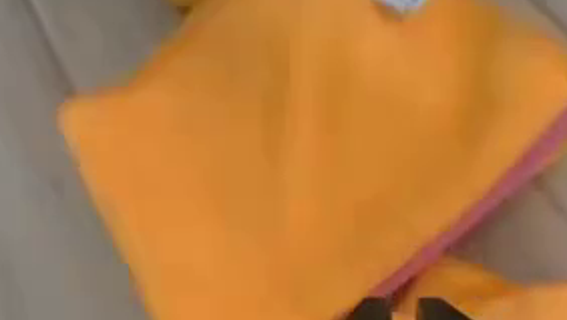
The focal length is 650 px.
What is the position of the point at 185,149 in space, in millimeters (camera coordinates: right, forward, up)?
(-42, 293, 4)

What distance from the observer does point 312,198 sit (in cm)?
26.9

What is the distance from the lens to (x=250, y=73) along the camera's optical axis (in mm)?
297

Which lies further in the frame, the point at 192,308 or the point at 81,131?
the point at 81,131

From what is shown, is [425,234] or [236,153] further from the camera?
[236,153]

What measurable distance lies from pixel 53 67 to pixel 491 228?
253mm

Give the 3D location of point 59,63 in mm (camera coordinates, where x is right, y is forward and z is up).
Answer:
(-123, 381, 53)

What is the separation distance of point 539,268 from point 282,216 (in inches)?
4.57

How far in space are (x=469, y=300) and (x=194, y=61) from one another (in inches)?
6.43

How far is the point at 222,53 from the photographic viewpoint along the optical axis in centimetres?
30.5

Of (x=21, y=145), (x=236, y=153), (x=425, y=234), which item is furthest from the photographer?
(x=21, y=145)

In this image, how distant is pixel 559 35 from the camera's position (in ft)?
1.081

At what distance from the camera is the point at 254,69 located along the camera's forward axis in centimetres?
29.7

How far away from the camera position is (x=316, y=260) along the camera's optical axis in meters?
0.258

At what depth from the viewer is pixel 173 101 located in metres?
0.304

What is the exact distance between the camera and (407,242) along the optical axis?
25.0 centimetres

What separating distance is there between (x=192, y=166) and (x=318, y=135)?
57mm

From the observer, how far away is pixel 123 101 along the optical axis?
30.9 centimetres

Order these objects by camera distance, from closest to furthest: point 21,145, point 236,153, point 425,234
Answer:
point 425,234 → point 236,153 → point 21,145

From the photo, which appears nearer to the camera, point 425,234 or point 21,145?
point 425,234

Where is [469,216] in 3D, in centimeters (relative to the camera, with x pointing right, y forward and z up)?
(7.4, 25.2, -2.2)

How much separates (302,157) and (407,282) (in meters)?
0.069
